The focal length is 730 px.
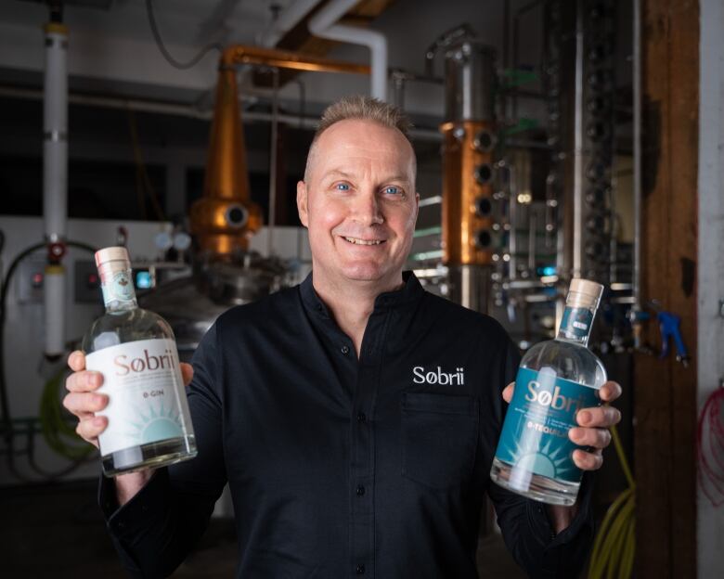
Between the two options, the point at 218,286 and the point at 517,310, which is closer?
the point at 218,286

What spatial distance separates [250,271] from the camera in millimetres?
3697

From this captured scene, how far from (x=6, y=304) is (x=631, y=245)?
4.26 m

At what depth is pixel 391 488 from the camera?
47.6 inches

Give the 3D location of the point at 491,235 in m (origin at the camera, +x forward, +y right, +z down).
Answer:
(3.63, 0.64, -0.27)

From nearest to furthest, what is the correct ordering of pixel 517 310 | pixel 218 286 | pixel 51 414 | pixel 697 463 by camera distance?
pixel 697 463 → pixel 218 286 → pixel 51 414 → pixel 517 310

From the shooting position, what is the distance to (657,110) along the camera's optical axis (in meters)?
2.30

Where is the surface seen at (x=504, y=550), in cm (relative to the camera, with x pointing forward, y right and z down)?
(363, 71, 130)

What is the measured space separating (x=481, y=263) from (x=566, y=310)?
2689 mm

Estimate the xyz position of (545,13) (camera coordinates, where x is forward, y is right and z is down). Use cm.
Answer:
(434, 109, -165)

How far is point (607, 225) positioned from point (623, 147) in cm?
287

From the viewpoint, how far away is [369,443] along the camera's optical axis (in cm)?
122

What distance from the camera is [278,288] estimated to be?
3773 mm

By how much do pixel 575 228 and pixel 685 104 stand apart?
1608 millimetres

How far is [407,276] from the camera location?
1.45 m

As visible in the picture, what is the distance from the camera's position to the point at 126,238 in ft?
16.6

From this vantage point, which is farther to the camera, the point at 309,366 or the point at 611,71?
the point at 611,71

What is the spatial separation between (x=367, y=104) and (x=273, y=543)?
804mm

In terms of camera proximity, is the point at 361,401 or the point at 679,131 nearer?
the point at 361,401

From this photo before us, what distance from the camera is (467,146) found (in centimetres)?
362

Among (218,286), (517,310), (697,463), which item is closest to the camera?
(697,463)

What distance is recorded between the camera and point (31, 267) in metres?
4.87

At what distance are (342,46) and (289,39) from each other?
2.03 feet
